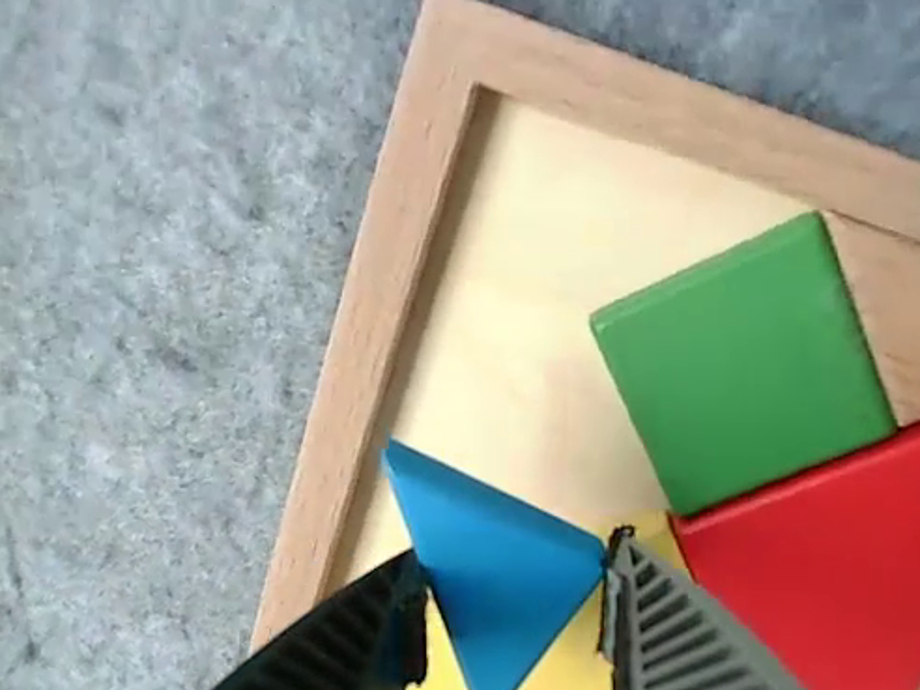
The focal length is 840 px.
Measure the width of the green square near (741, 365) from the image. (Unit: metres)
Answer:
0.035 metres
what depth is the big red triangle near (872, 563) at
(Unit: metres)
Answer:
0.135 metres
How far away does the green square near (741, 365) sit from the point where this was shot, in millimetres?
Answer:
126 millimetres
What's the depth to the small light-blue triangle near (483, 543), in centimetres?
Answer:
11.8 centimetres
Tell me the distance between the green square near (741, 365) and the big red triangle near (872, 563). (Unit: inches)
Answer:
1.6 inches
